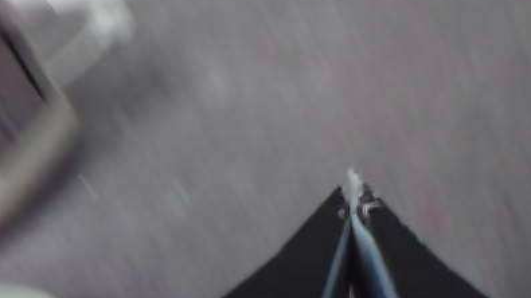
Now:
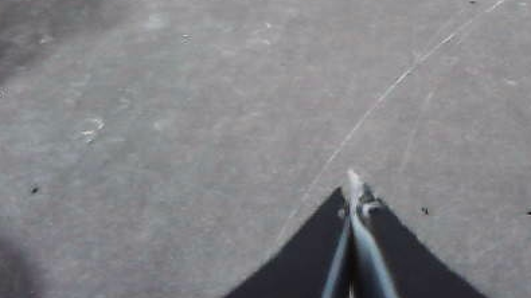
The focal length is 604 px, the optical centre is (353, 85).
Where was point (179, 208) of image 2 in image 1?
hidden
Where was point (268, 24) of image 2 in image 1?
[325, 63]
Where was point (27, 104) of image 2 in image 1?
[114, 183]
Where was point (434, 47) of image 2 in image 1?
[494, 52]
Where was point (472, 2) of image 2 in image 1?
[528, 2]
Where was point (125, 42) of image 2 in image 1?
[195, 108]
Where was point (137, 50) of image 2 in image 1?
[207, 113]
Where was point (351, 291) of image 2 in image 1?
on the gripper
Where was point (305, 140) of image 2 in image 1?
[378, 168]
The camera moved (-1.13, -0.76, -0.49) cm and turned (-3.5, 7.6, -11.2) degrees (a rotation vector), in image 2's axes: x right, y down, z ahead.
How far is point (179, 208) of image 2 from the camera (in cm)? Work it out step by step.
In image 1: hidden, so can't triangulate
Depth by eye ≈ 30.1 cm
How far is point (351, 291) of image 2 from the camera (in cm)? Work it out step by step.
In image 1: it moves with the camera, so can't triangulate
Depth by eye ≈ 12.0 cm
